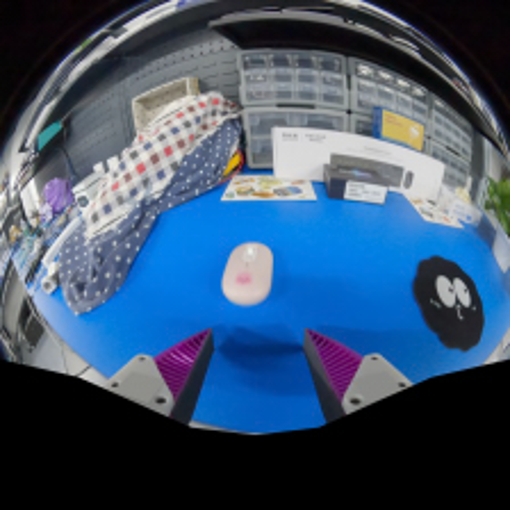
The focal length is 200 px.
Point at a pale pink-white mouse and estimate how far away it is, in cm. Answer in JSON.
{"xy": [247, 269], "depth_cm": 23.6}
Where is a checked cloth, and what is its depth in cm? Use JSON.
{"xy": [137, 194], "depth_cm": 36.3}
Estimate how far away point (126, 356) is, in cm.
18.2
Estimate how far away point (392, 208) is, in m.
0.382
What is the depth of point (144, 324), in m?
0.218
